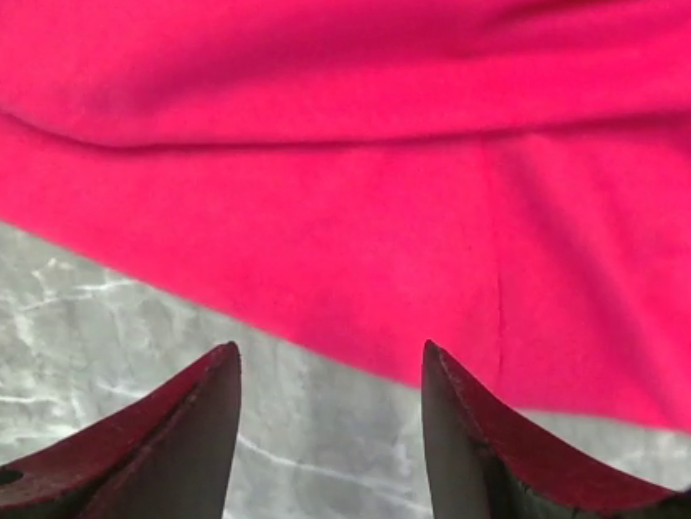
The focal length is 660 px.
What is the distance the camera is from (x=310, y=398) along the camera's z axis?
214 millimetres

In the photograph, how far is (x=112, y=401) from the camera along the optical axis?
0.21 meters

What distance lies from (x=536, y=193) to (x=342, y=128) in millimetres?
59

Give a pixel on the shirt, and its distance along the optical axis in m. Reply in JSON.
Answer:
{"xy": [388, 85], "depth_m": 0.177}

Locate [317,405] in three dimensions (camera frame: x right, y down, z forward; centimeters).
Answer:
(-0.9, 4.8, 21.5)

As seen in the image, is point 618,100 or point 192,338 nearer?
point 618,100

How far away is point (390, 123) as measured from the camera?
0.18 metres

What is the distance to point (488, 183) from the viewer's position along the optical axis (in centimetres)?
18.7

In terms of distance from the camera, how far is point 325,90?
0.18 meters

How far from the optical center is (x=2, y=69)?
169 millimetres

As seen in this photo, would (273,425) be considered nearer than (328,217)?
No

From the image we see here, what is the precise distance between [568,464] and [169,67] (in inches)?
5.49

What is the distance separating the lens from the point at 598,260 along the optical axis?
191 millimetres

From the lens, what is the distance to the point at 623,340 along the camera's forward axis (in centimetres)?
20.1

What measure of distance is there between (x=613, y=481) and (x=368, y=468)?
0.16 m

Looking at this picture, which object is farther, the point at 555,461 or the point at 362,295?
the point at 362,295

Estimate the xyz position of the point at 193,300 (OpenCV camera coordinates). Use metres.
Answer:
(-0.046, 0.012, 0.197)

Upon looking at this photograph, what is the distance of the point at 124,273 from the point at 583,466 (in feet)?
0.51
